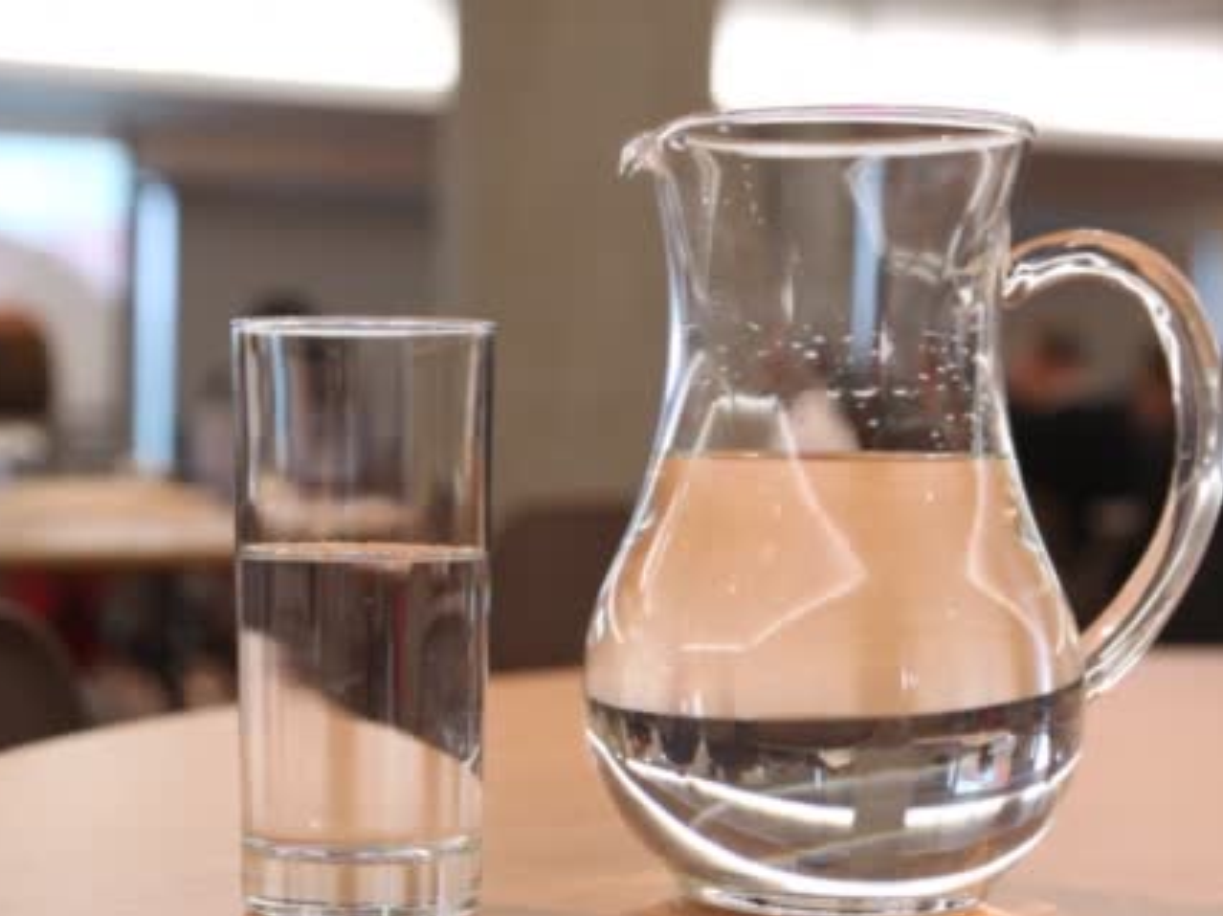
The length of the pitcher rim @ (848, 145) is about 0.105 metres.
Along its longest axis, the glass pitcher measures 0.205 metres.
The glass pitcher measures 0.144 metres across.
